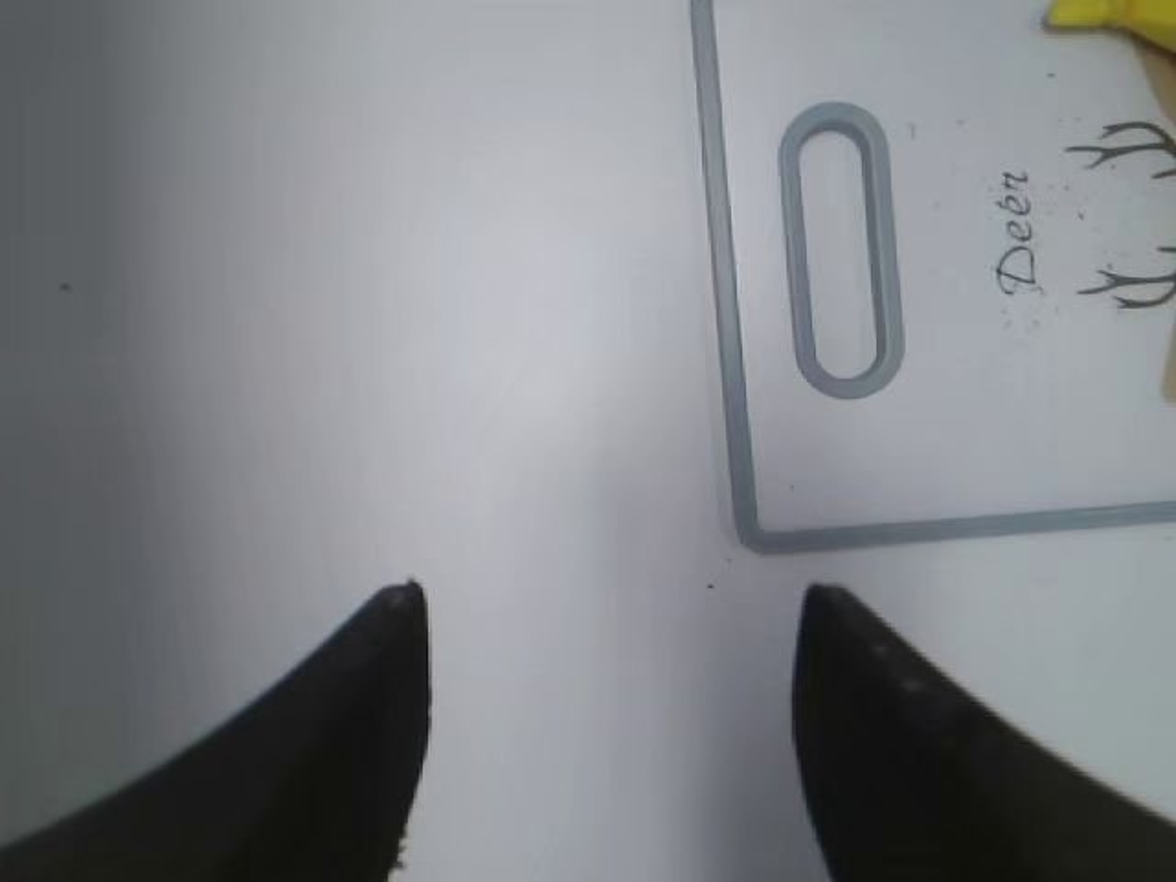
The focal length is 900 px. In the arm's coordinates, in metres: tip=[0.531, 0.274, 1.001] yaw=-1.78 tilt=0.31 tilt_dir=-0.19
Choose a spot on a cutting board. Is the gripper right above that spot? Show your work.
Cutting board: at (1022, 405)
Where the gripper would land: (603, 471)
Error right in the picture: about 0.158 m
Error up in the picture: about 0.028 m
Picture right, in the arm's axes = (cos(yaw), sin(yaw)) = (cos(-1.78), sin(-1.78)) = (-0.208, -0.978)
Picture up, in the arm's axes = (-sin(yaw), cos(yaw)) = (0.978, -0.208)
Move = error right * picture right + error up * picture up = 0.158 * (-0.208, -0.978) + 0.028 * (0.978, -0.208) = (-0.005, -0.160) m
New position = tip + move = (0.531, 0.274) + (-0.005, -0.160) = (0.526, 0.114) m
Length of the move = sqrt((-0.005)^2 + (-0.160)^2) = 0.160 m
Lined up (within 0.02 m)? 0.160 >= 0.02, so no
